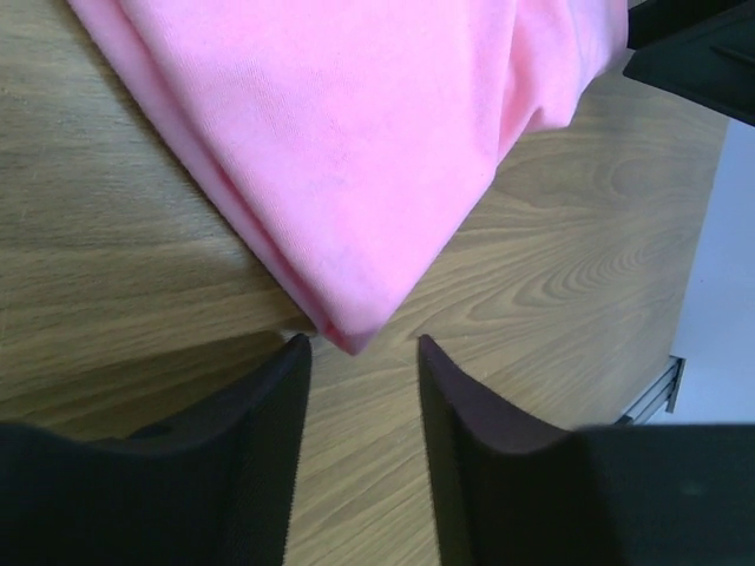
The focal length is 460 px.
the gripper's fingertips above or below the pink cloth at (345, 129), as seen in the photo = below
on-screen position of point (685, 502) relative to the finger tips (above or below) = below
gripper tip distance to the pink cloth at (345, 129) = 6 centimetres
